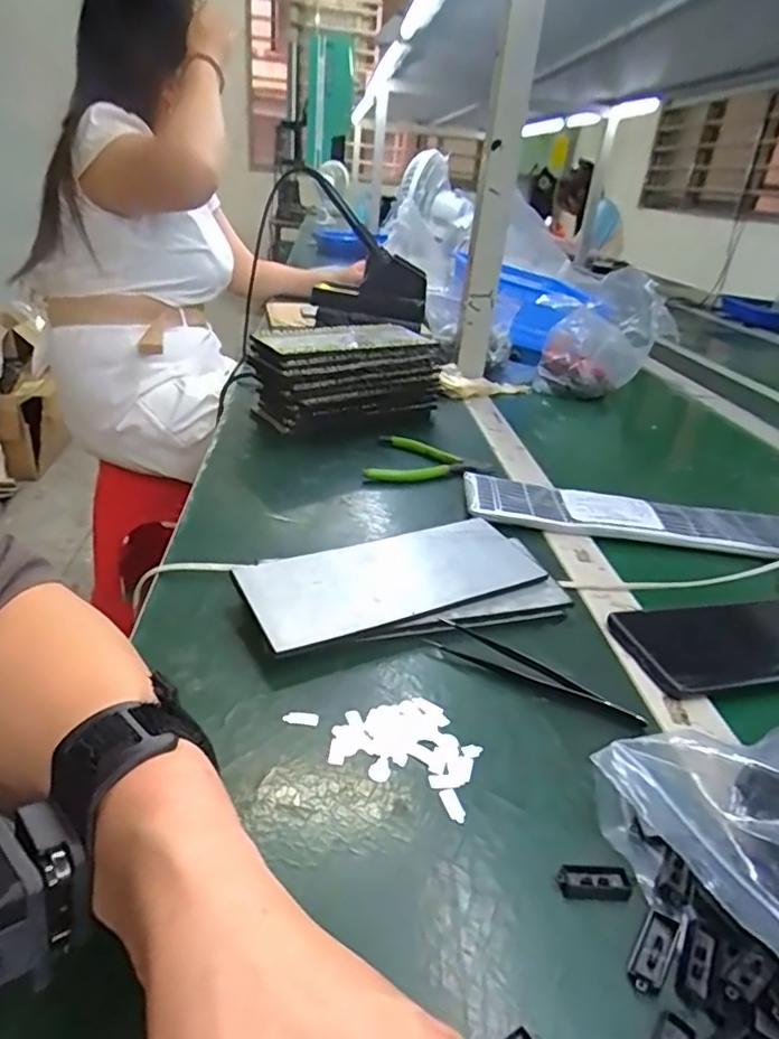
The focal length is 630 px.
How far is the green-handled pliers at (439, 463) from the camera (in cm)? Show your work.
Edge pixels: (362, 471), (492, 471)
True size across the line of sight ≈ 12.9 cm
Size in the image = 492 - 362 = 130 px
Depth = focal length · true size / size in the image = 630 · 12.9 / 130 = 62.5 cm
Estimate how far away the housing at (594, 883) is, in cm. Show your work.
Edge pixels: (556, 881), (631, 884)
True size across the line of sight ≈ 3.2 cm
Size in the image = √((631 - 556)² + (884 - 881)²) = 75 px
Depth = focal length · true size / size in the image = 630 · 3.2 / 75 = 26.9 cm
